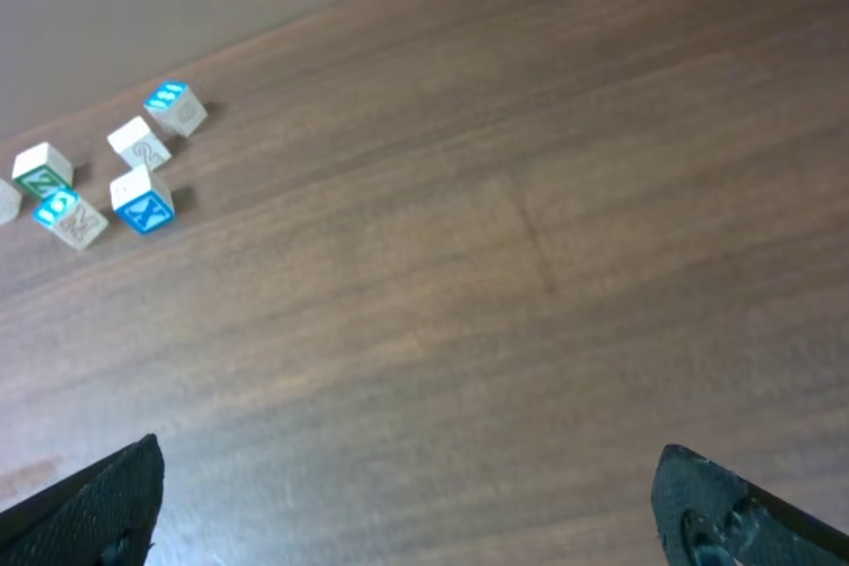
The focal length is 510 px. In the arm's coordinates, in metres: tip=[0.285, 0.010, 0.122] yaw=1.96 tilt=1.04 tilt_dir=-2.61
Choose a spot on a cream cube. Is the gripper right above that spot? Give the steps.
Cream cube: pixel (135, 143)
Going straight down, the gripper lands at: (490, 551)
Error right in the image ≈ -0.248 m
Error up in the image ≈ 0.282 m
Image right, in the arm's axes = (cos(yaw), sin(yaw)) = (cos(1.96), sin(1.96)) = (-0.379, 0.925)
Image up, in the arm's axes = (-sin(yaw), cos(yaw)) = (-0.925, -0.379)
Move = error right × image right + error up × image up = -0.248 × (-0.379, 0.925) + 0.282 × (-0.925, -0.379) = (-0.167, -0.336) m
New position = tip + move = (0.285, 0.010) + (-0.167, -0.336) = (0.118, -0.326) m
Distance to move = √((-0.167)² + (-0.336)²) = 0.375 m
Lined up (within 0.02 m)? 0.375 ≥ 0.02, so no
